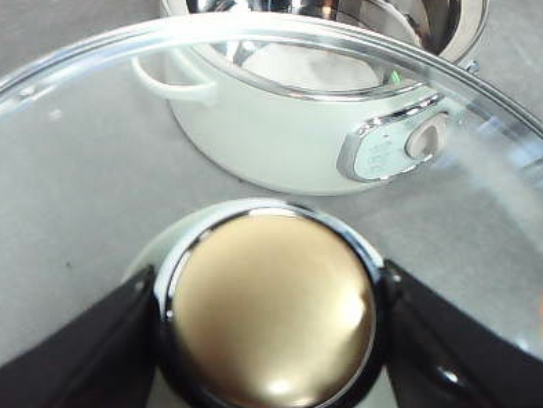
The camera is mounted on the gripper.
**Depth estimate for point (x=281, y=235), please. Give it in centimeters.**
11.4 centimeters

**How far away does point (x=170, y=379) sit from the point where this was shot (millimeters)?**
108 millimeters

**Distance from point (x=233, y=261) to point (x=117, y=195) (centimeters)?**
40.6 centimeters

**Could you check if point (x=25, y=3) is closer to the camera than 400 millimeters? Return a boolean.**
False

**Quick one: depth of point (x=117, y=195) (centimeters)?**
50.0 centimeters

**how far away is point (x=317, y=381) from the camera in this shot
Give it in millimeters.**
104 millimeters

